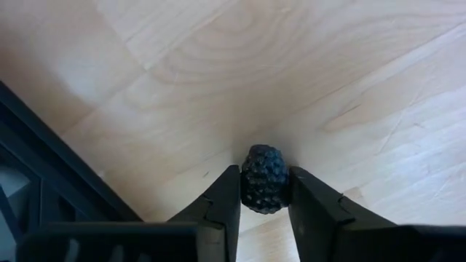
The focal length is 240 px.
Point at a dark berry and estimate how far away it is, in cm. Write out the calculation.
Pixel: (263, 179)
Opposite edges: (265, 145), (265, 214)
Span in the image = 214 - 145 = 69 px
True span: about 2.7 cm
Depth = focal length * true span / span in the image = 240 * 2.7 / 69 = 9.4 cm
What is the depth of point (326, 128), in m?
0.092
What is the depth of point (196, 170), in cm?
10.4
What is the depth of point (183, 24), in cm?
7.9
